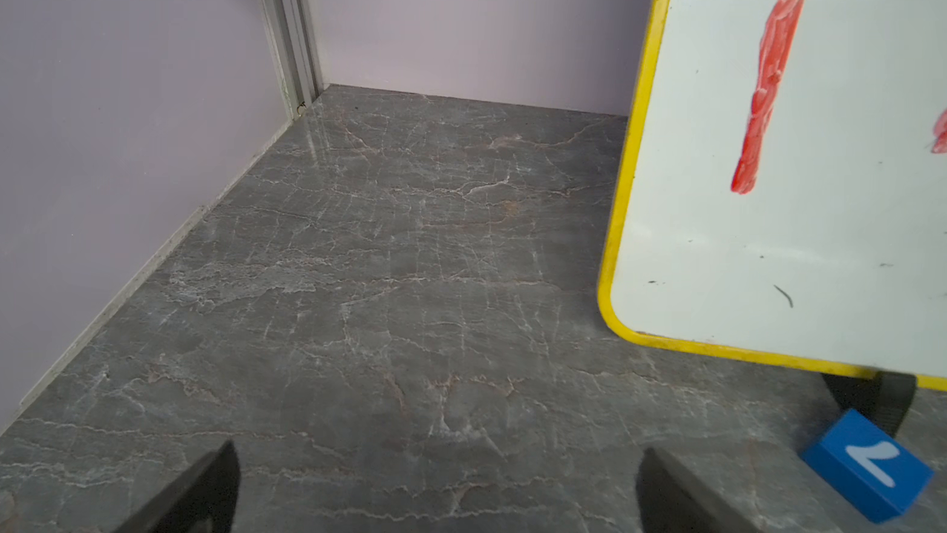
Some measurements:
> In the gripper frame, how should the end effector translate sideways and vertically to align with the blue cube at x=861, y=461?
171mm right / 54mm down
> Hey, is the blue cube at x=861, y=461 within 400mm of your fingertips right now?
Yes
